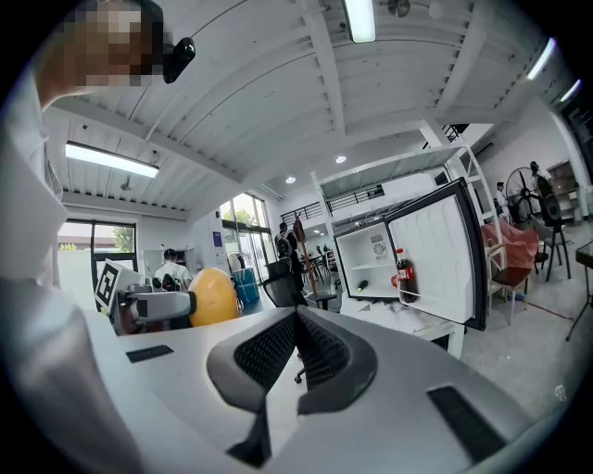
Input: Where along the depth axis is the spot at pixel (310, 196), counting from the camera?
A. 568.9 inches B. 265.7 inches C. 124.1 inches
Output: B
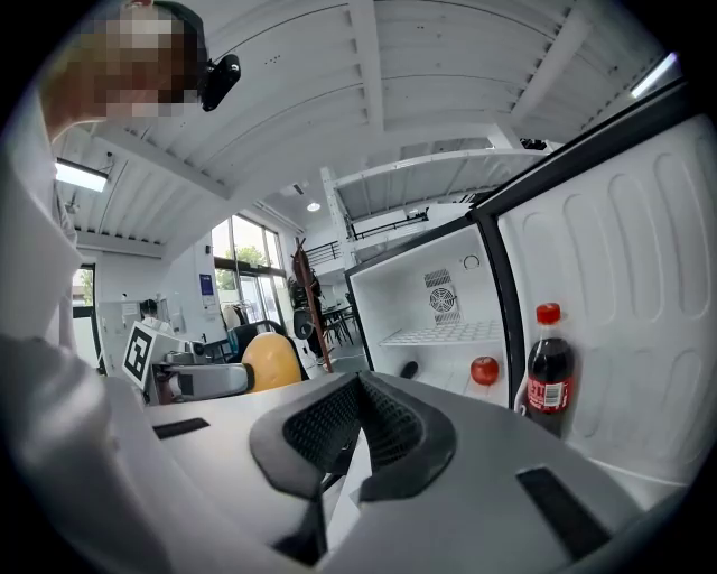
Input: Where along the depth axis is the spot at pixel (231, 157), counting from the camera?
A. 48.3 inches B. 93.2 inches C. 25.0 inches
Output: A
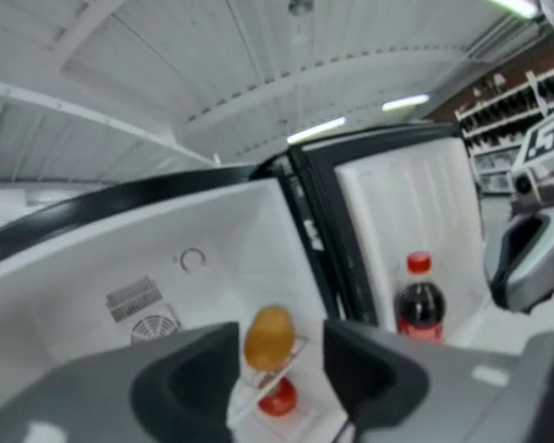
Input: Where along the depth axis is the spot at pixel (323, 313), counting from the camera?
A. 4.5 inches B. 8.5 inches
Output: B
